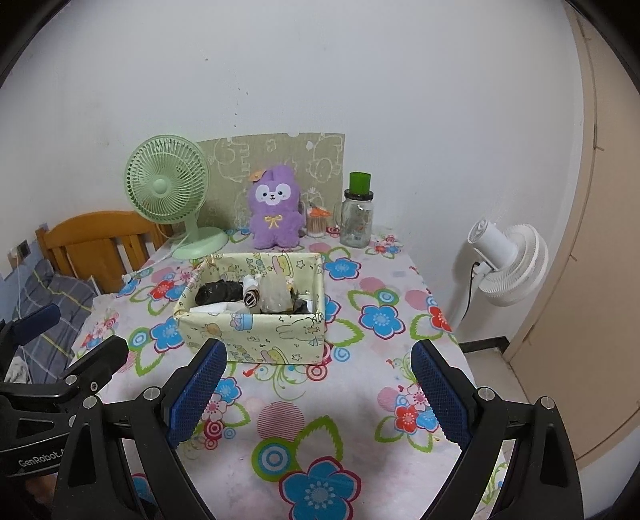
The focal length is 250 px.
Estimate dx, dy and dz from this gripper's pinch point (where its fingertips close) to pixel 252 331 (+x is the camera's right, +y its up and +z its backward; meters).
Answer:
(-0.080, -0.032, -0.153)

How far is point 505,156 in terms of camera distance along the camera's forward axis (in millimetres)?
594

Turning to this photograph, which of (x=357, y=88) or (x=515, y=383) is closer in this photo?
(x=357, y=88)

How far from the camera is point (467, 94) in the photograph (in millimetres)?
496

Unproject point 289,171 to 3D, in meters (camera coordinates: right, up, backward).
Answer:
(-0.079, 0.280, -0.629)

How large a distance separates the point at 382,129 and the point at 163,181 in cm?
57.0

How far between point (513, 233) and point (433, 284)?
1.214ft

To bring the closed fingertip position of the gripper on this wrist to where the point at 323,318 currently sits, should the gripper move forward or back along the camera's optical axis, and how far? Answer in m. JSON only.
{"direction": "forward", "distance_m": 0.153}

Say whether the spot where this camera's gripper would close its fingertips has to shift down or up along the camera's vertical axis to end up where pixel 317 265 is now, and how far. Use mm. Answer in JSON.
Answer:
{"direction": "up", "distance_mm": 49}

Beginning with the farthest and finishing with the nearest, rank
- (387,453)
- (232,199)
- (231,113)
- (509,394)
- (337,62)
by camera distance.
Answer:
(509,394)
(232,199)
(231,113)
(337,62)
(387,453)

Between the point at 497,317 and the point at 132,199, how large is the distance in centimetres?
154.7

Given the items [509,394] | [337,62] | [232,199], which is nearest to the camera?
[337,62]

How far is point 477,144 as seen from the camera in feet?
1.922

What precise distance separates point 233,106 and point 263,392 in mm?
679

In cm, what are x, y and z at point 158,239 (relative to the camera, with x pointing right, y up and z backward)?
(-53.4, 11.7, -69.2)

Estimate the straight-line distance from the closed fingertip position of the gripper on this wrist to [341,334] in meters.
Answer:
0.264

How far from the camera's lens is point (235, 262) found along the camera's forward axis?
0.403 metres

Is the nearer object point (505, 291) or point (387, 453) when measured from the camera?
point (387, 453)

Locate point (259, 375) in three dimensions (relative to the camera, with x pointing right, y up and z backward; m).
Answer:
(-0.082, -0.140, -0.316)

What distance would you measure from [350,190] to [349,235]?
116 mm

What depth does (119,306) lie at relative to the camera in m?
0.412

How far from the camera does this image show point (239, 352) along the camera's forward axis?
0.309m

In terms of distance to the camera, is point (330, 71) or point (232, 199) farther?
point (232, 199)

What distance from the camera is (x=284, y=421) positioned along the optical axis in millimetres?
261

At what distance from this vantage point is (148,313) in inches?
15.87

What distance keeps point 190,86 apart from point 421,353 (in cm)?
79.7

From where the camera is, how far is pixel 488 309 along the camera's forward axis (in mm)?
984
